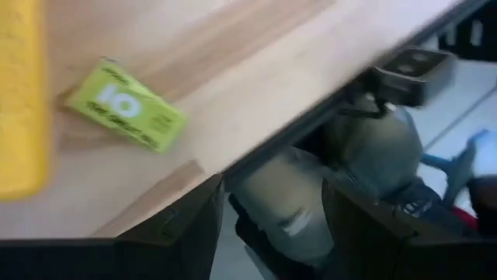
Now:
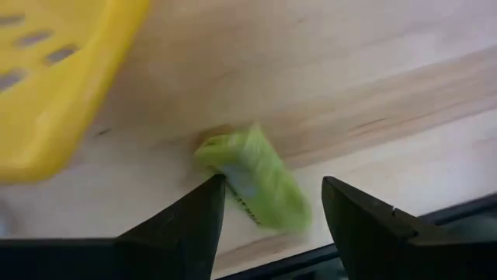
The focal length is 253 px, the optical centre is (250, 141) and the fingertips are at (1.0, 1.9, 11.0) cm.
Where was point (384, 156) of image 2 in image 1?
[231, 81]
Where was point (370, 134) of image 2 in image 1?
[212, 64]
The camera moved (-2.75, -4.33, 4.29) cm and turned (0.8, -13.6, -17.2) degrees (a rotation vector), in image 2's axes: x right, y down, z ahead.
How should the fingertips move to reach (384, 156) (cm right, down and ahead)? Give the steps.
Match in image 1: (231, 81)
Lens distortion: small
Without the rotation = (231, 81) rotated by (-0.8, 13.6, 17.2) degrees = (309, 90)
Parallax in x = 309 - 384 = -75 px
Pixels from centre = 309 - 250 = 59 px
Depth = (focal length × move right - pixels from centre × move ahead) / parallax = (253 × (-2.75) - 59 × 4.29) / (-75) = (-695.75 - 253.11) / (-75) = -948.86 / (-75) = 12.7 cm
Right of the camera = (x - centre x) × depth / focal length = (384 - 250) × 12.7 / 253 = 6.7 cm
Down from the camera = (y - centre y) × depth / focal length = (156 - 141) × 12.7 / 253 = 0.8 cm
From the fingertips = (right, down, depth) - fingertips = (6.7, 0.8, 12.7) - (1.0, 1.9, 11.0) = (5.7, -1.1, 1.7) cm
Between the fingers? no
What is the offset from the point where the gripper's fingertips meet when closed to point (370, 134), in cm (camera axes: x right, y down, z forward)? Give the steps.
Match in image 1: (212, 64)
Lens distortion: small
Without the rotation = (212, 64) rotated by (-0.8, 13.6, 17.2) degrees = (295, 69)
Parallax in x = 295 - 370 = -75 px
Pixels from centre = 295 - 250 = 45 px
Depth = (focal length × move right - pixels from centre × move ahead) / parallax = (253 × (-2.75) - 45 × 4.29) / (-75) = (-695.75 - 193.05) / (-75) = -888.8 / (-75) = 11.9 cm
Right of the camera = (x - centre x) × depth / focal length = (370 - 250) × 11.9 / 253 = 5.6 cm
Down from the camera = (y - centre y) × depth / focal length = (134 - 141) × 11.9 / 253 = -0.3 cm
From the fingertips = (right, down, depth) - fingertips = (5.6, -0.3, 11.9) - (1.0, 1.9, 11.0) = (4.6, -2.2, 0.9) cm
Between the fingers? no
